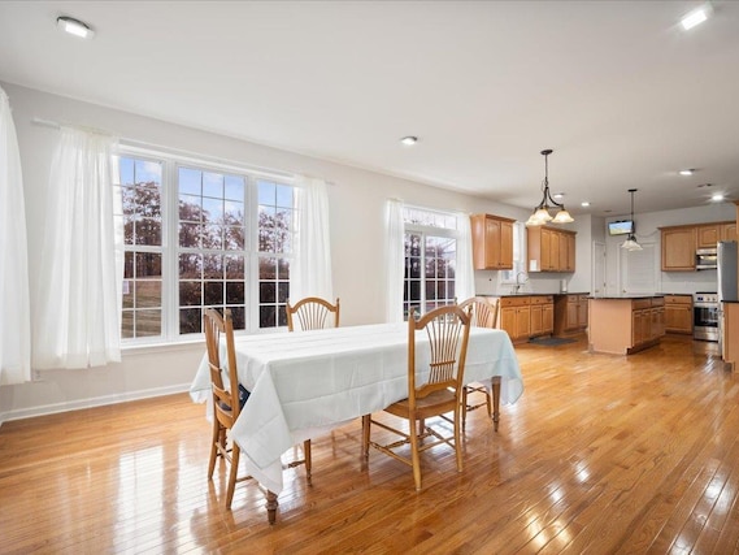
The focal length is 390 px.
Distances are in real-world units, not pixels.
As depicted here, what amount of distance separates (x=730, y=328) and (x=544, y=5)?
4.97 meters

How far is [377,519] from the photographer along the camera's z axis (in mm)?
1907

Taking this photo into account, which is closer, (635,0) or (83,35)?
(635,0)

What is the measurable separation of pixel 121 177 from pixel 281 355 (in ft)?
9.66

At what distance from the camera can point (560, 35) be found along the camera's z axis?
2.45 metres

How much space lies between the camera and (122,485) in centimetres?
223

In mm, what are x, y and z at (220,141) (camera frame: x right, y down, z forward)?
(-1648, -1505, 4268)

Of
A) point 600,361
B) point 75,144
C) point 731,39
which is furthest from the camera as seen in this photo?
point 600,361

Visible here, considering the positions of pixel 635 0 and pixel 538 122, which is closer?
pixel 635 0

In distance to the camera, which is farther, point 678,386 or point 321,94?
point 678,386

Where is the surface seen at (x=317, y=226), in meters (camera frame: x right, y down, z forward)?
(-0.64, -0.63, 4.78)

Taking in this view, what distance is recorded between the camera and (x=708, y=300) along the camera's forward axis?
727 centimetres

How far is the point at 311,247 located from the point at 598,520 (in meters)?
3.74

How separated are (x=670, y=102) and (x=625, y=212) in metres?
6.30

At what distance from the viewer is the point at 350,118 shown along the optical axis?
3.84 meters

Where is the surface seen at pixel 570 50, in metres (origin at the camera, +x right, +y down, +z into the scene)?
(1.37, -1.54, 2.61)

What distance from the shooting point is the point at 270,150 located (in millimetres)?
4635

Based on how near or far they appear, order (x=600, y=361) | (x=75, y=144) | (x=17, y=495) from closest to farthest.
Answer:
(x=17, y=495) → (x=75, y=144) → (x=600, y=361)

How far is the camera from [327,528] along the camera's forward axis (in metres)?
1.84

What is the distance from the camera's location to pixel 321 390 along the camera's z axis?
2012 mm

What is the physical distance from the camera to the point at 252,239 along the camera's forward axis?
14.8ft

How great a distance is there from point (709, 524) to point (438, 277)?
494 centimetres

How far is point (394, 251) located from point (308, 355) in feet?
12.6
